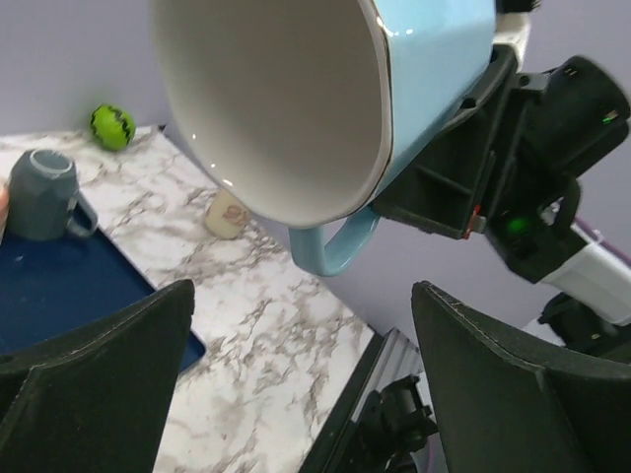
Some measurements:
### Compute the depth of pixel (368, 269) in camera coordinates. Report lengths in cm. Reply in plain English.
In this image, the depth of pixel (368, 269) is roughly 86.5 cm.

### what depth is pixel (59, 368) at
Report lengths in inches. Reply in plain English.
The depth of pixel (59, 368) is 2.9 in.

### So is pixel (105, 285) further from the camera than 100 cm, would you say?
No

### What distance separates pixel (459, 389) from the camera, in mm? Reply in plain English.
Seen from the camera, pixel (459, 389) lies at a depth of 100 mm.

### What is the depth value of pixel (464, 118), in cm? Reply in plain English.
In this image, the depth of pixel (464, 118) is roughly 18.2 cm.

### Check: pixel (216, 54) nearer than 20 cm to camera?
Yes

